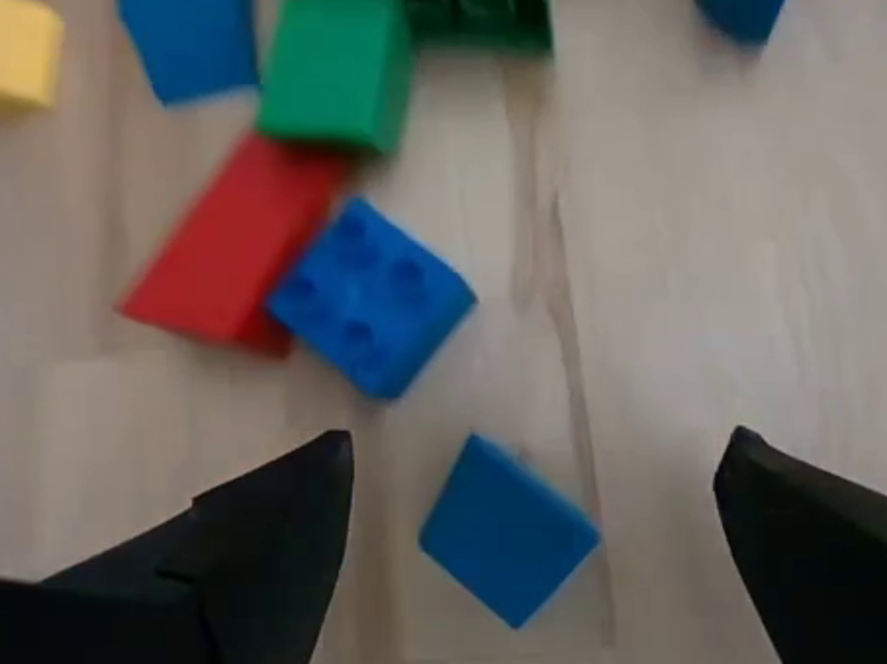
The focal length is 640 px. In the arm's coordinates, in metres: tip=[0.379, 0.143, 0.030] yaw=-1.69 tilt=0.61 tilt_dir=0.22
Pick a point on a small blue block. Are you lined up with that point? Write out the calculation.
Small blue block: at (510, 529)
Going straight down, the gripper lands at: (562, 460)
Offset right in the picture ≈ -0.011 m
Offset up in the picture ≈ -0.014 m
Picture right, in the arm's axes = (cos(yaw), sin(yaw)) = (cos(-1.69), sin(-1.69)) = (-0.119, -0.993)
Picture up, in the arm's axes = (-sin(yaw), cos(yaw)) = (0.993, -0.119)
Move = offset right × picture right + offset up × picture up = -0.011 × (-0.119, -0.993) + (-0.014) × (0.993, -0.119) = (-0.013, 0.013) m
New position = tip + move = (0.379, 0.143) + (-0.013, 0.013) = (0.366, 0.156) m
Length of the move = √((-0.013)² + 0.013²) = 0.018 m
Lined up (within 0.02 m)? 0.018 < 0.02, so yes
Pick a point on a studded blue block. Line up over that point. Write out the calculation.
Studded blue block: at (367, 296)
Going straight down, the gripper lands at: (562, 460)
Offset right in the picture ≈ -0.040 m
Offset up in the picture ≈ 0.034 m
Picture right, in the arm's axes = (cos(yaw), sin(yaw)) = (cos(-1.69), sin(-1.69)) = (-0.119, -0.993)
Picture up, in the arm's axes = (-sin(yaw), cos(yaw)) = (0.993, -0.119)
Move = offset right × picture right + offset up × picture up = -0.040 × (-0.119, -0.993) + 0.034 × (0.993, -0.119) = (0.039, 0.036) m
New position = tip + move = (0.379, 0.143) + (0.039, 0.036) = (0.418, 0.179) m
Length of the move = √(0.039² + 0.036²) = 0.053 m
Lined up to begin with (within 0.02 m)? 0.053 ≥ 0.02, so no
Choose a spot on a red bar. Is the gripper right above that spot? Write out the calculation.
Red bar: at (232, 245)
Going straight down, the gripper lands at: (562, 460)
Offset right in the picture ≈ -0.076 m
Offset up in the picture ≈ 0.050 m
Picture right, in the arm's axes = (cos(yaw), sin(yaw)) = (cos(-1.69), sin(-1.69)) = (-0.119, -0.993)
Picture up, in the arm's axes = (-sin(yaw), cos(yaw)) = (0.993, -0.119)
Move = offset right × picture right + offset up × picture up = -0.076 × (-0.119, -0.993) + 0.050 × (0.993, -0.119) = (0.059, 0.070) m
New position = tip + move = (0.379, 0.143) + (0.059, 0.070) = (0.438, 0.213) m
Length of the move = √(0.059² + 0.070²) = 0.092 m
Lined up (within 0.02 m)? 0.092 ≥ 0.02, so no
